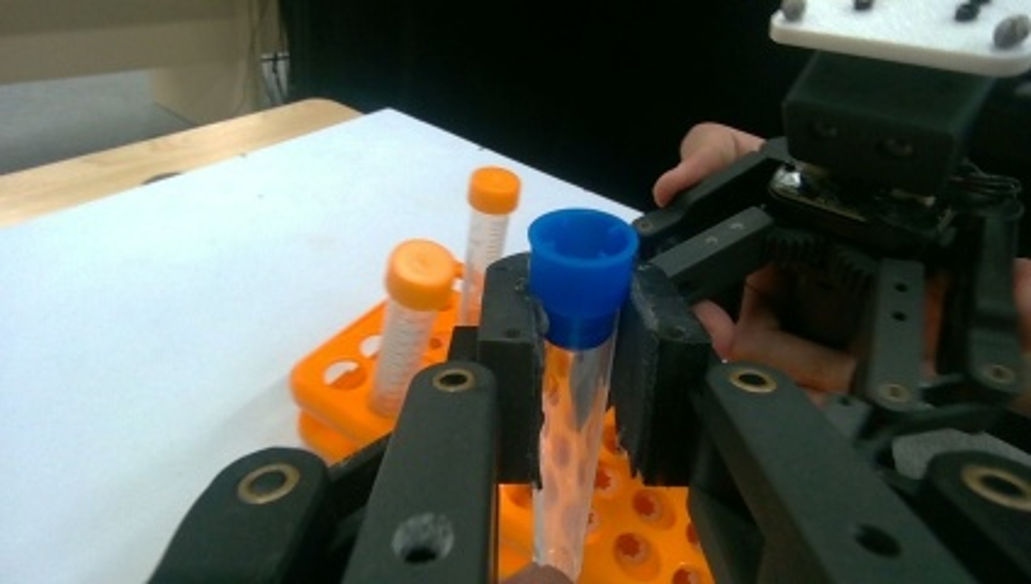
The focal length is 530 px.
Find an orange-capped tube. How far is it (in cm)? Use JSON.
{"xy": [419, 264], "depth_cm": 15.8}
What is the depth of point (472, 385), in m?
0.070
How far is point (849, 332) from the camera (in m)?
0.190
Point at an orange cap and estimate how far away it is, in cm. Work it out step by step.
Pixel: (494, 181)
Opposite edges: (470, 189), (519, 189)
Span in the image = 519 − 470 = 49 px
Actual span ≈ 1.9 cm
Distance from the camera = focal length × actual span ÷ span in the image = 530 × 1.9 ÷ 49 = 20.6 cm
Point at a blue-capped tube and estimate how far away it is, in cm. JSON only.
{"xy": [582, 239], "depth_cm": 9.7}
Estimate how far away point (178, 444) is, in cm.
23.3
